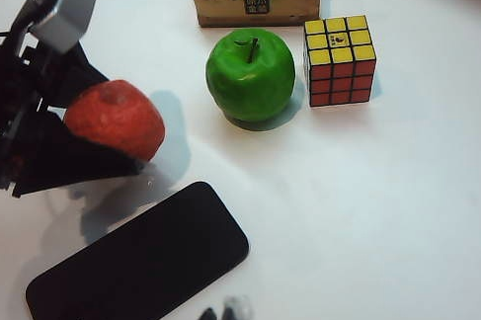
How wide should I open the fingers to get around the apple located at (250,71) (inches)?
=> 3.0
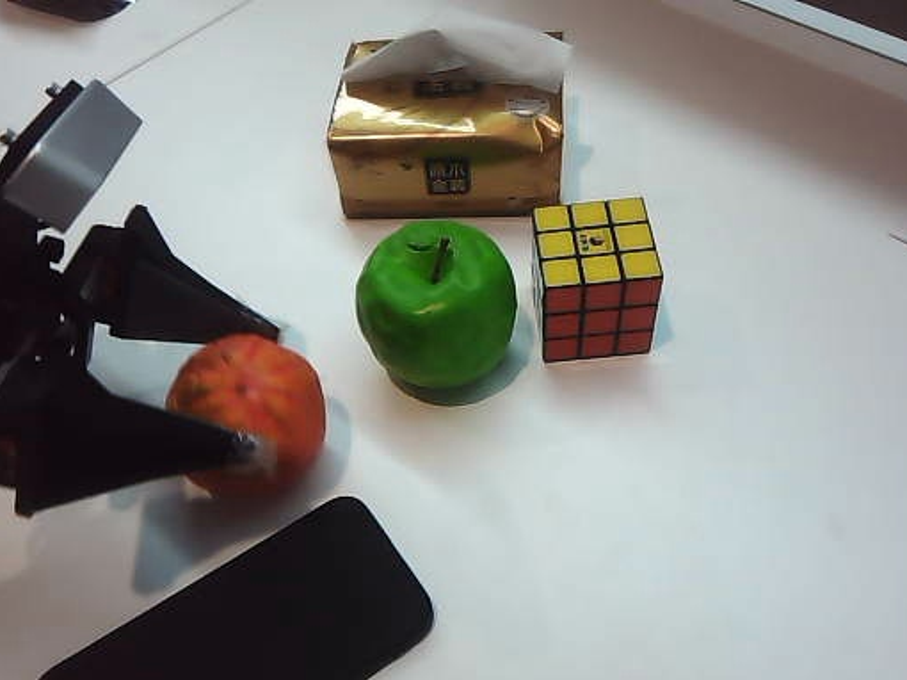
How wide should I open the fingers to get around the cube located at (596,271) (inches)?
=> 2.4
